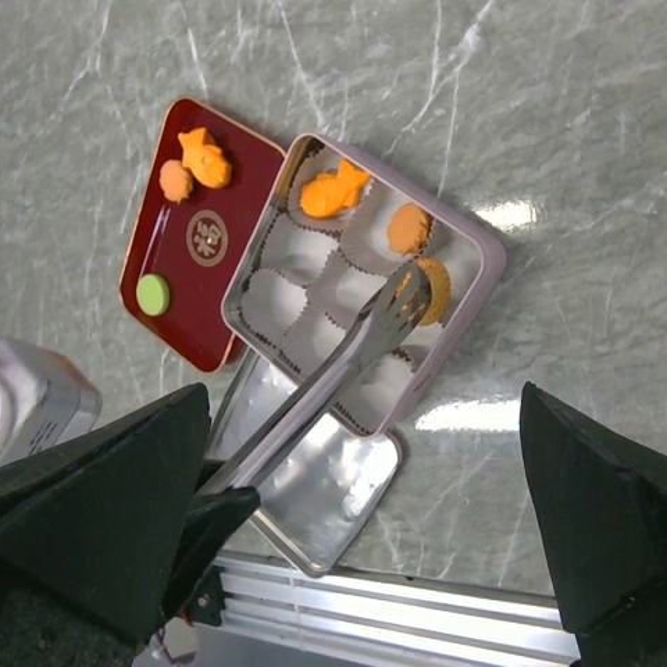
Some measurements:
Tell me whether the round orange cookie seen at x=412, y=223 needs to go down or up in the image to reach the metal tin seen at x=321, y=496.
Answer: down
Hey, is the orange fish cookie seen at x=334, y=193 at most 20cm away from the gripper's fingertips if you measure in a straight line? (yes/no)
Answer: No.
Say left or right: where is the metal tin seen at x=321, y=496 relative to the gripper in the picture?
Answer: left
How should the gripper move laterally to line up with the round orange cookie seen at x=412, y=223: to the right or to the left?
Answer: right
